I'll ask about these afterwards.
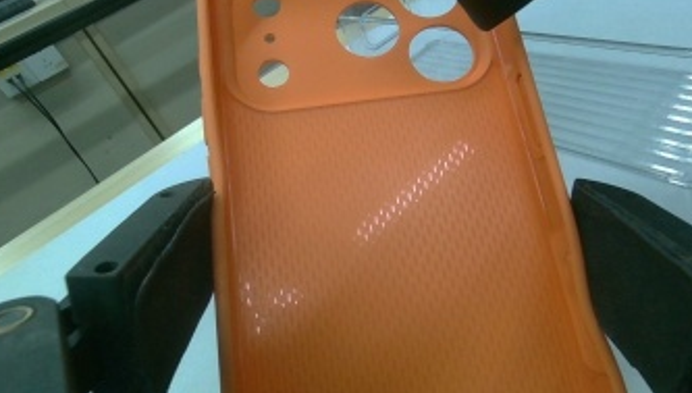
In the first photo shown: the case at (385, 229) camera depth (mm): 94
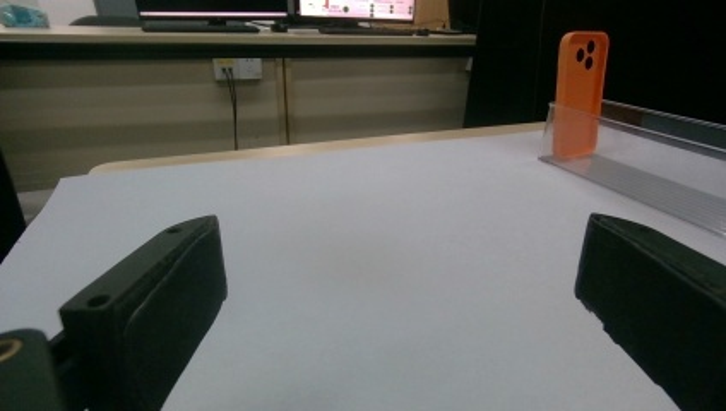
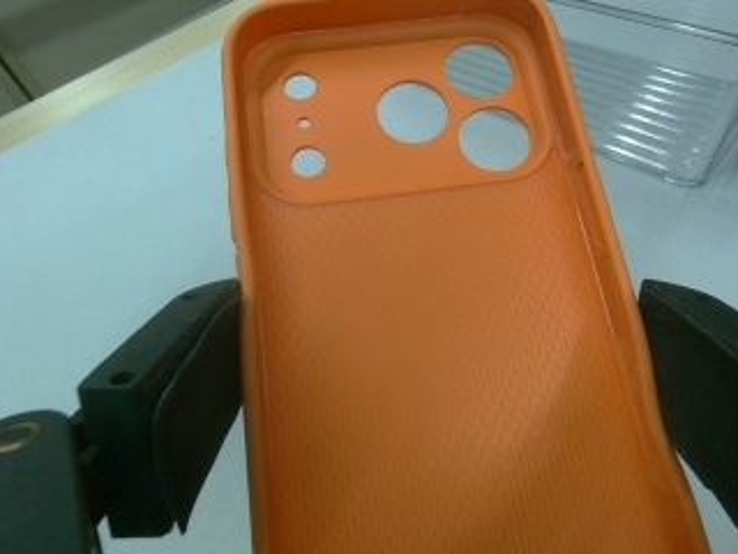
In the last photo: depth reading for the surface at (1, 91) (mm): 1252
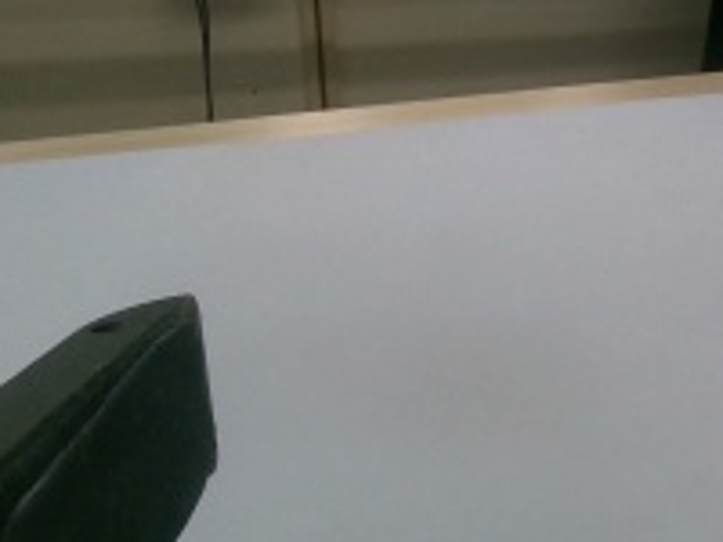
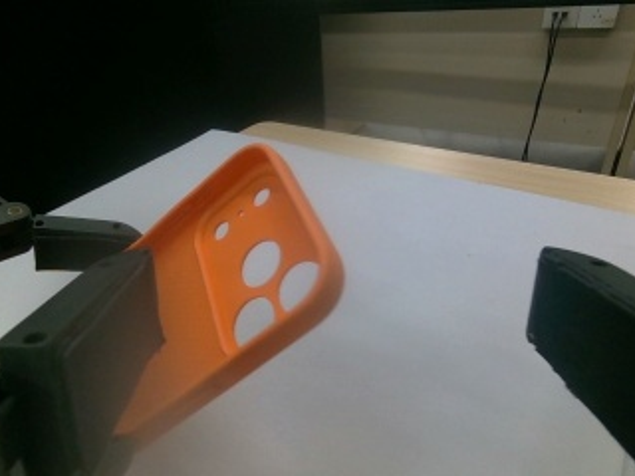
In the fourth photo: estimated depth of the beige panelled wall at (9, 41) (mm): 1390
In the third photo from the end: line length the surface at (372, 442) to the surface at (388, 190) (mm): 49
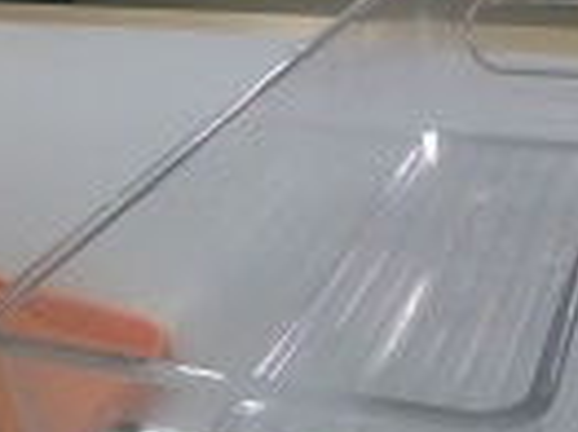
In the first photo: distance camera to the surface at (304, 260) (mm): 92
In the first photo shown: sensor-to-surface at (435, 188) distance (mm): 96
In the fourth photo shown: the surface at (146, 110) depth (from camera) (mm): 1502
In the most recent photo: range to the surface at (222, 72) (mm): 487
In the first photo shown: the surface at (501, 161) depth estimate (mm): 97
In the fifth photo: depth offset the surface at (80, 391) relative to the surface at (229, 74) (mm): -1428
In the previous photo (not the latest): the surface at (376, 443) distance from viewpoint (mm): 223
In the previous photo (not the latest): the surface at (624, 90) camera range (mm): 1237
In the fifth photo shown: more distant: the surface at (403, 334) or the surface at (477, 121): surface at (477, 121)
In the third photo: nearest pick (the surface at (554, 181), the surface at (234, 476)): surface at (554, 181)
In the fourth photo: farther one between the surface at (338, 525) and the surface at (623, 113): surface at (623, 113)
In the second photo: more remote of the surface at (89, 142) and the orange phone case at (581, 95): surface at (89, 142)
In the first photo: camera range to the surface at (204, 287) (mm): 83
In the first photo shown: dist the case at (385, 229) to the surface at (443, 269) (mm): 14
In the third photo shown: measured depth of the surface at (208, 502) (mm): 178
